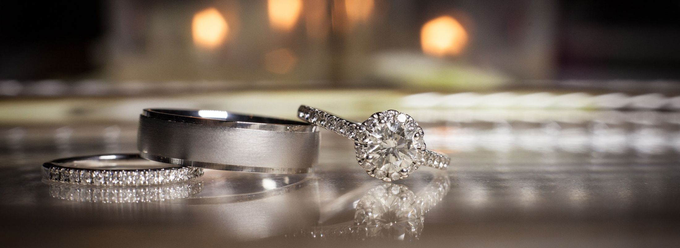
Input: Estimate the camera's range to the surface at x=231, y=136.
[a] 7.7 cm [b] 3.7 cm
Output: a
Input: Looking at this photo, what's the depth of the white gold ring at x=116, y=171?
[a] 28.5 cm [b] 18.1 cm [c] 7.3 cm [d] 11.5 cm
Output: c
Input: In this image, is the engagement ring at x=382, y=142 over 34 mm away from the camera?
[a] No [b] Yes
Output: b
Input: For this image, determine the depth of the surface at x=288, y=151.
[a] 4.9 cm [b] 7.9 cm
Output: b
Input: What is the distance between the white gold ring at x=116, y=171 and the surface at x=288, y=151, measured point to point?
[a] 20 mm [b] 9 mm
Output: a
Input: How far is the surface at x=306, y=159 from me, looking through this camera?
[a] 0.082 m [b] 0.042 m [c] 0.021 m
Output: a
